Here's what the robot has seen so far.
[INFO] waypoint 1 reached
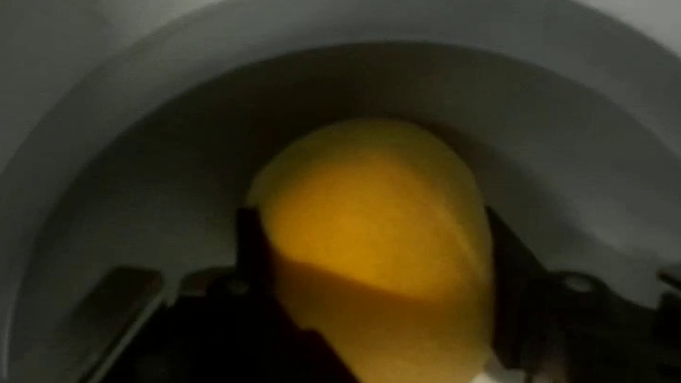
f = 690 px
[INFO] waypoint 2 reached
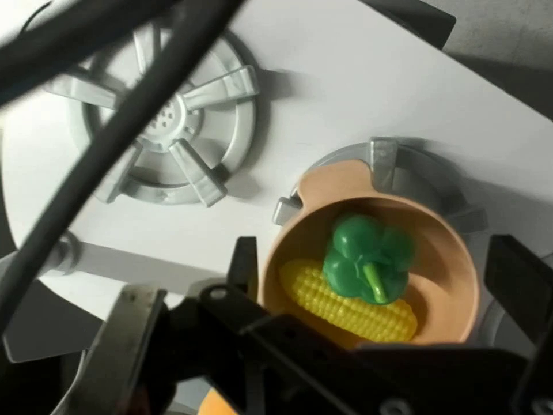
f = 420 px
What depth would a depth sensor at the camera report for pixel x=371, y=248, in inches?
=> 8.2
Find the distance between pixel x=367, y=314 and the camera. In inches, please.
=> 9.7
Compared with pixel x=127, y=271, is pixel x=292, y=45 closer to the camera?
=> yes
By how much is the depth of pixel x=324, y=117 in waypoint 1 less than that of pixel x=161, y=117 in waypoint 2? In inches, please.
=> 6.4
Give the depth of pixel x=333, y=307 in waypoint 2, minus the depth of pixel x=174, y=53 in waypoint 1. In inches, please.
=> 5.3
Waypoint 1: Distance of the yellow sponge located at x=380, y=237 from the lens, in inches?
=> 4.7
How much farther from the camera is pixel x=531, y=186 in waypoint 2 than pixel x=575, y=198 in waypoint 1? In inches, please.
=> 5.5
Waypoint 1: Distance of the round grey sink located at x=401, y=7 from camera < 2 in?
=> no
